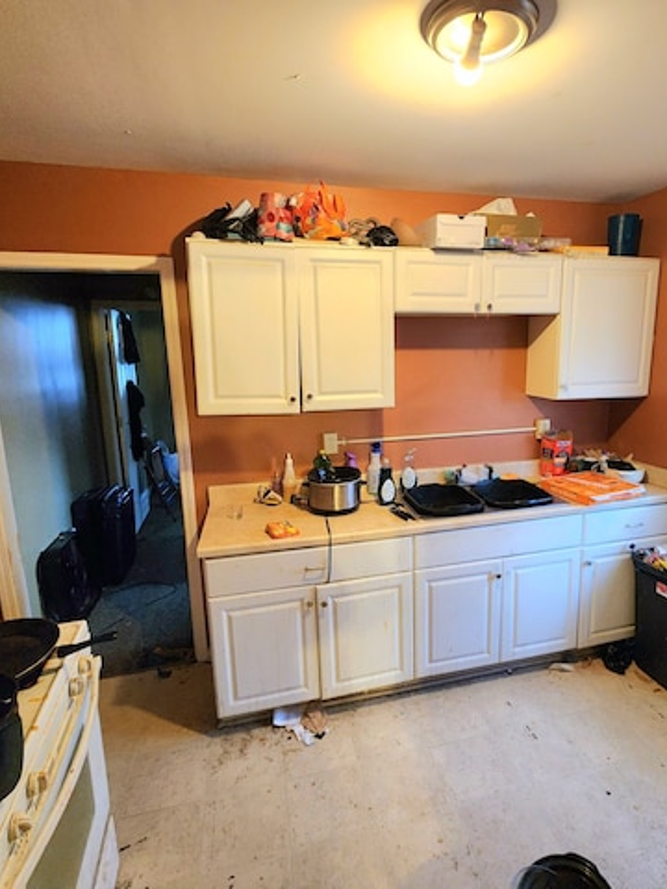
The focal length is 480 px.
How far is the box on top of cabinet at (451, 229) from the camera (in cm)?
220.1
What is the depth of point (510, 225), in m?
2.297
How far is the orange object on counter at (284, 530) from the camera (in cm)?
203.5
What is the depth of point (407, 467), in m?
2.549
